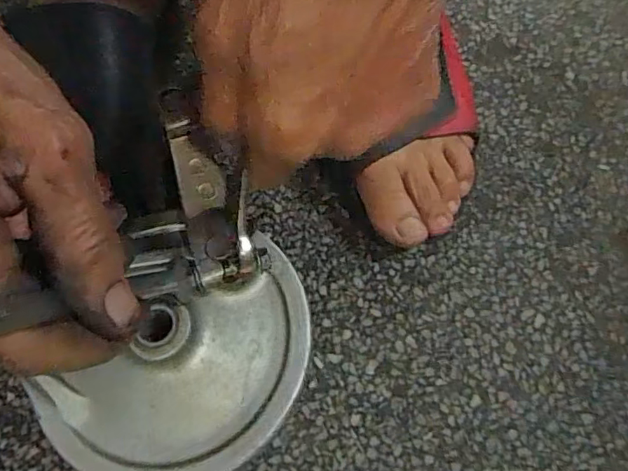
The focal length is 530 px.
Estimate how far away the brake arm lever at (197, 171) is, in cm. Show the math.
Edge pixels: (160, 93), (232, 253)
Real span ≈ 8.2 cm
Span in pixels = √((232 − 160)² + (253 − 93)²) = 175 px
Depth = focal length × real span / span in pixels = 530 × 8.2 / 175 = 24.8 cm
